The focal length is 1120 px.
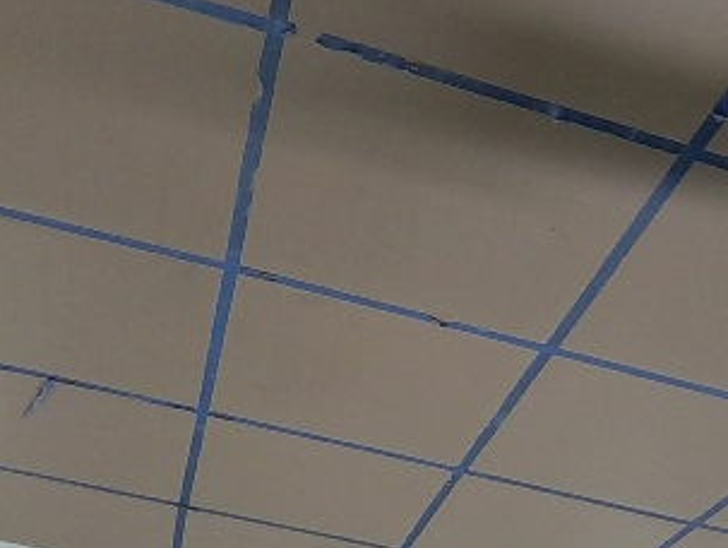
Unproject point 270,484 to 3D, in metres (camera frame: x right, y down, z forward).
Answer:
(-0.092, 0.208, 1.115)

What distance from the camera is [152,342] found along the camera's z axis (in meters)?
0.911

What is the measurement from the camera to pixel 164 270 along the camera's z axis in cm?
81.9

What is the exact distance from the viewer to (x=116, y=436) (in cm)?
107.5

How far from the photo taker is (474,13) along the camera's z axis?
57.0cm

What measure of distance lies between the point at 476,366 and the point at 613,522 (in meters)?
0.314

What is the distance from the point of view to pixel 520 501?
1.061m

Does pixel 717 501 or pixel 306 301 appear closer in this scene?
pixel 306 301

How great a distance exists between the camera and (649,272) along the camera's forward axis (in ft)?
2.377

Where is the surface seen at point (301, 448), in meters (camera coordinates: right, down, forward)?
(-0.057, 0.160, 1.034)

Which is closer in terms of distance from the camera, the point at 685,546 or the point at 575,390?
the point at 575,390

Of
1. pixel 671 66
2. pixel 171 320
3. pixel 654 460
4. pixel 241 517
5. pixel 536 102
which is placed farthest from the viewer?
pixel 241 517

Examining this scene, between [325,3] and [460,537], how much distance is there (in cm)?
71.8

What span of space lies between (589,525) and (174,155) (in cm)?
60.2

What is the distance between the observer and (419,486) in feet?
3.504

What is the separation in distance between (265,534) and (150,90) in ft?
2.268

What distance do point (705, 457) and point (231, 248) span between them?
0.443 metres

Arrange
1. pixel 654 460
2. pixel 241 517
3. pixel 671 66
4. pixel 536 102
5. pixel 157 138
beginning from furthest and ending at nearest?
1. pixel 241 517
2. pixel 654 460
3. pixel 157 138
4. pixel 536 102
5. pixel 671 66

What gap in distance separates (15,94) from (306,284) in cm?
22.7

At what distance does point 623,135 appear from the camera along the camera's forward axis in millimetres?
622

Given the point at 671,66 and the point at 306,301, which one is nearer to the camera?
the point at 671,66

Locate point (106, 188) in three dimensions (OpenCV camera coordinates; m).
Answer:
(-0.163, -0.054, 0.747)

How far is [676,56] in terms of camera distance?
1.865 feet
